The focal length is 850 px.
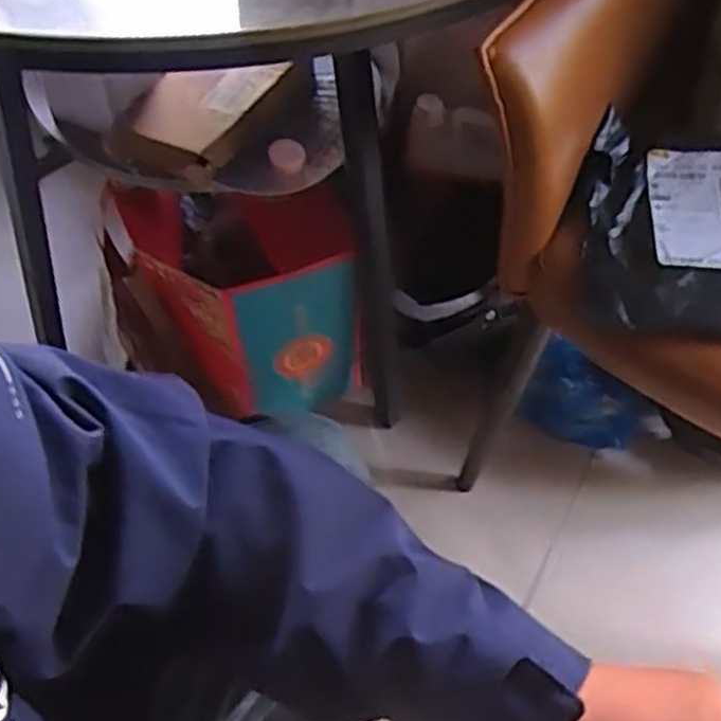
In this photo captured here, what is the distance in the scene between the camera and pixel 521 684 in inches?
14.88

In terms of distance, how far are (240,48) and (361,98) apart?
0.282 meters

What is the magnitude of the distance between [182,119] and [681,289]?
467 mm

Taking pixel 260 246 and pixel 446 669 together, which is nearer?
pixel 446 669

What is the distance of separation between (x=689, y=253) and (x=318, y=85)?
418 mm

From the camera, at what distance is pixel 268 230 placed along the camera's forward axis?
1.016 m

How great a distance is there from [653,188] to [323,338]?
1.383 ft

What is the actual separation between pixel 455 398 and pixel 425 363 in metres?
0.058

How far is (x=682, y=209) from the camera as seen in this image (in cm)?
71.0

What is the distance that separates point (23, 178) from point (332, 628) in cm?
64.8

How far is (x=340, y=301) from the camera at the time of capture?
0.947 metres

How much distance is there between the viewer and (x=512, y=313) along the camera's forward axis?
3.408 ft

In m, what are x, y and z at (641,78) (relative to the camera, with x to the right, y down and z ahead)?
(0.260, -0.261, 0.756)

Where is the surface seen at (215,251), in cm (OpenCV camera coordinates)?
(-17.8, -13.5, 103.9)

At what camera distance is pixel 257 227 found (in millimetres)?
1012

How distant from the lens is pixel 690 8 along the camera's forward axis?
75.7cm

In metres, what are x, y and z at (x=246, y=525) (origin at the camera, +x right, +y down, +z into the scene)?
(-0.055, 0.079, 0.415)

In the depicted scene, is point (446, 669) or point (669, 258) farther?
point (669, 258)

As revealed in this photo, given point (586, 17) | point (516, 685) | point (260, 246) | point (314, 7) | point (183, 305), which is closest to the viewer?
point (516, 685)

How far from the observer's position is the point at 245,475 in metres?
0.420

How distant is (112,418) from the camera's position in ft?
1.296

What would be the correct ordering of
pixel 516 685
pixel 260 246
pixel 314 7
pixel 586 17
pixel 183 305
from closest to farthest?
pixel 516 685, pixel 314 7, pixel 586 17, pixel 183 305, pixel 260 246

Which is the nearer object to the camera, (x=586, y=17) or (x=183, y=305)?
(x=586, y=17)
